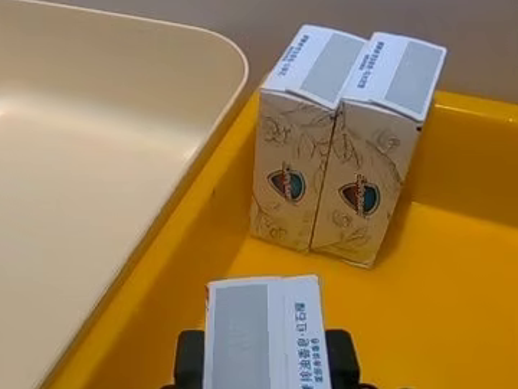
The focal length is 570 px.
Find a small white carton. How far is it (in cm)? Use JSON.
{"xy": [389, 91], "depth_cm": 23.5}
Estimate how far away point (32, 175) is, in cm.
37.1
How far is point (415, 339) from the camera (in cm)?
27.5
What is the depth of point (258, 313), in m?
0.16
